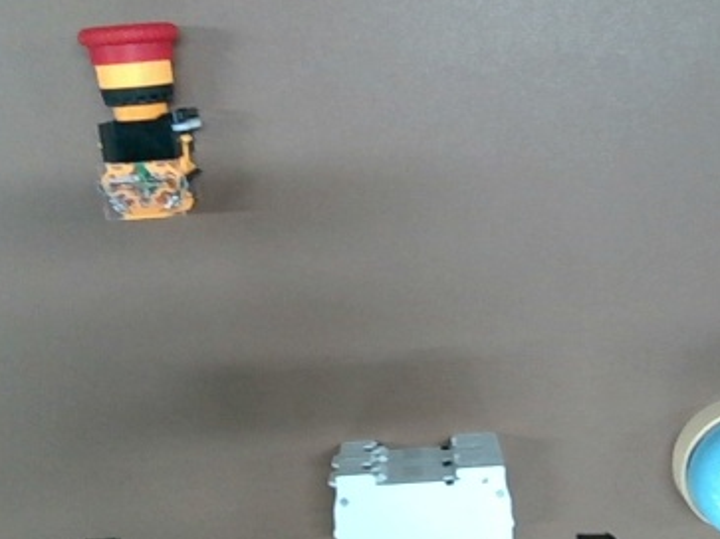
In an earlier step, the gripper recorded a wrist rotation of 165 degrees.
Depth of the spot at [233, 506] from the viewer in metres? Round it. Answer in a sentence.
The camera sees the spot at [233, 506] at a depth of 0.37 m.
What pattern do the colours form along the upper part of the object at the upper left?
Horizontal bands of colour
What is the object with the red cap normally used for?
It is normally pressed by hand to operate or stop electrical equipment.
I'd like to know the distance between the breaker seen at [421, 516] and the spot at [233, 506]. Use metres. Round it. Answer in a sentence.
The real-world distance between the breaker seen at [421, 516] and the spot at [233, 506] is approximately 0.10 m.
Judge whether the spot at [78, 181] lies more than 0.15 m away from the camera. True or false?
True.
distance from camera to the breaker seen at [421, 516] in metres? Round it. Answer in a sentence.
The breaker seen at [421, 516] is at a depth of 0.33 m.
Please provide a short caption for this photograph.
Electrical components on a brownish-grey surface
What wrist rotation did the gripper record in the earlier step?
165 degrees
